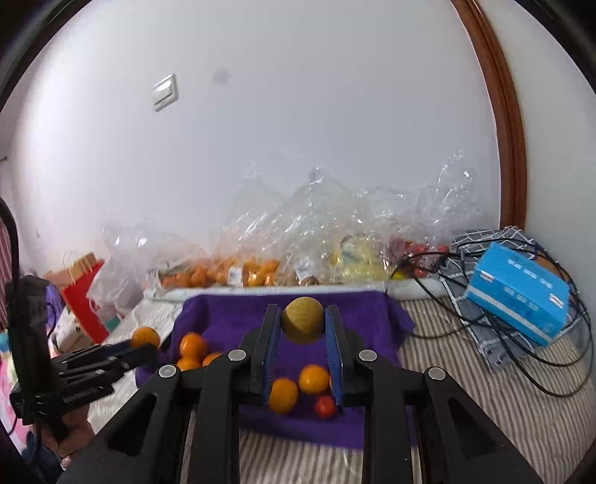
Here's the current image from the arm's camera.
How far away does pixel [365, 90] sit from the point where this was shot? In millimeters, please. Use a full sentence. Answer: The distance between the lens and pixel [365, 90] is 361 millimeters.
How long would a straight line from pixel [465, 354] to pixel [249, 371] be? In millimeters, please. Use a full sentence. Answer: Pixel [465, 354] and pixel [249, 371] are 273 millimeters apart.
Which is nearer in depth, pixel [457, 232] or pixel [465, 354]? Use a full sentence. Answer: In the comparison between pixel [457, 232] and pixel [465, 354], the closer to the camera is pixel [465, 354].
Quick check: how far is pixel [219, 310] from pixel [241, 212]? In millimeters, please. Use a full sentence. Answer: Taking depth into account, pixel [219, 310] and pixel [241, 212] are 203 millimeters apart.
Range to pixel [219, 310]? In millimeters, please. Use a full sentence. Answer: In this image, the depth of pixel [219, 310] is roughly 390 millimeters.
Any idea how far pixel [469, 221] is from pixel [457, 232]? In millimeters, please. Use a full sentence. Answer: The real-world distance between pixel [469, 221] and pixel [457, 232] is approximately 50 millimeters.
